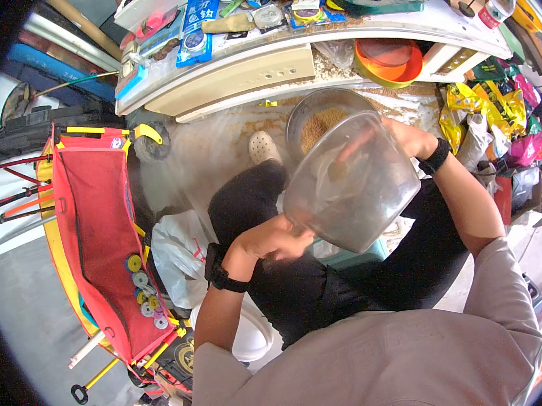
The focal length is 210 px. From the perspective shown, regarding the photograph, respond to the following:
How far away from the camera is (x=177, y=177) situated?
919mm

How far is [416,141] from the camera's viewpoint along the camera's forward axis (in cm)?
22.7

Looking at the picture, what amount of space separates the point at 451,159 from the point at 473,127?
0.615m

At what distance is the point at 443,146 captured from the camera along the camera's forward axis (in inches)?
8.32

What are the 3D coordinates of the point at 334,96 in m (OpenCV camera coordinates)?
(0.214, -0.370, 0.623)

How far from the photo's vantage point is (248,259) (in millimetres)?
321

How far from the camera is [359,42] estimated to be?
499mm

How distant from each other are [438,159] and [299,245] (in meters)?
0.244

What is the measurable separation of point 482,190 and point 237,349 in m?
0.826

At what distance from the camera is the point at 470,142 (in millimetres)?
502

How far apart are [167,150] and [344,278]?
947 millimetres

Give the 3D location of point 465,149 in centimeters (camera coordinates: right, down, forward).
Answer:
(77.0, -21.2, 53.2)

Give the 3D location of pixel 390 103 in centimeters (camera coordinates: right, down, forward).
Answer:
(46.5, -39.8, 65.5)

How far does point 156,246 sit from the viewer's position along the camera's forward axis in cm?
78.7

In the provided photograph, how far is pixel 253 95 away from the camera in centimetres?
71.7

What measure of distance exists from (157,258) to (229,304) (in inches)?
28.37

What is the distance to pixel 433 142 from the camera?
21.7 centimetres

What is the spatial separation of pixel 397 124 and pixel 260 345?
839mm
